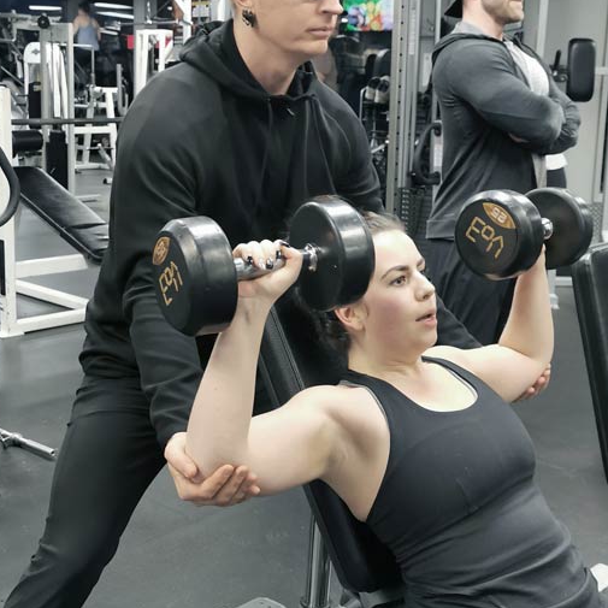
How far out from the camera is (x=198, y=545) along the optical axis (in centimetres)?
229

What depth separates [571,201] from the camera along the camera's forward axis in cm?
136

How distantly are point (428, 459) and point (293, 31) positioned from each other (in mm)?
637

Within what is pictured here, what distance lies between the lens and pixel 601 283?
152cm

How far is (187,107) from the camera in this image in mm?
1300

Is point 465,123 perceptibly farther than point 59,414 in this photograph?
No

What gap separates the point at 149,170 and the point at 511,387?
647mm

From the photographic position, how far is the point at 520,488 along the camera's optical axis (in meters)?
1.20

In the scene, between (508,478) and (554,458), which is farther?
(554,458)

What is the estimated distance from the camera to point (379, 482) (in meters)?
1.13

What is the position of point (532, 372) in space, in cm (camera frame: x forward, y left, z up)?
(143, -36, -11)

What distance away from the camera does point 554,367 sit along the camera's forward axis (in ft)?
12.6

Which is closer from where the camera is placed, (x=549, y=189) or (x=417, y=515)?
(x=417, y=515)

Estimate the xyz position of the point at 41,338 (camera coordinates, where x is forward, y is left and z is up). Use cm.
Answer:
(411, 121, -16)

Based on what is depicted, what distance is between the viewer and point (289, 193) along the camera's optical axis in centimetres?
145

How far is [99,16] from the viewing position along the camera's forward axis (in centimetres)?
1773

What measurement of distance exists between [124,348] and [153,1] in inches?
543

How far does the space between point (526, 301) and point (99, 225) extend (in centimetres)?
304

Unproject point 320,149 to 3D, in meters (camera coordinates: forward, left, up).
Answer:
(1.48, -0.03, 0.26)

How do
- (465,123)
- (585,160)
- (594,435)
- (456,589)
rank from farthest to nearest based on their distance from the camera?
1. (585,160)
2. (594,435)
3. (465,123)
4. (456,589)

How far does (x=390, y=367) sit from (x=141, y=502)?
1.48 m

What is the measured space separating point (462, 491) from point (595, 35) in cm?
490

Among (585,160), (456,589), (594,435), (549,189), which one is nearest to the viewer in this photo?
(456,589)
